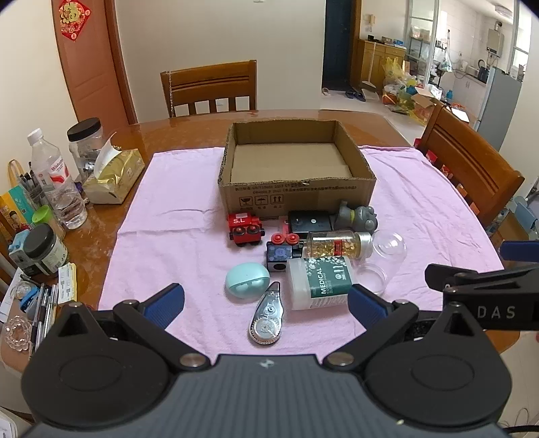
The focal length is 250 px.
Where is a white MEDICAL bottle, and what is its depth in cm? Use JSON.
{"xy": [320, 281], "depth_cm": 29.2}
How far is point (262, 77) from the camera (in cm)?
191.7
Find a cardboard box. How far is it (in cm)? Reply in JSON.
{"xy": [296, 199], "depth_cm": 38.8}
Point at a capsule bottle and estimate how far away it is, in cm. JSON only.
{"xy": [338, 244], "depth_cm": 33.0}
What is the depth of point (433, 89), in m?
2.581
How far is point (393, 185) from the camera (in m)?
0.479
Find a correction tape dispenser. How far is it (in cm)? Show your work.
Pixel: (266, 319)
Edge pixels: (256, 308), (282, 318)
Size in the image = sqrt((282 - 256)**2 + (318 - 308)**2) = 28 px
Real size ~ 3.5 cm
Distance from the camera = focal length * real size / size in the image = 250 * 3.5 / 28 = 31.2 cm
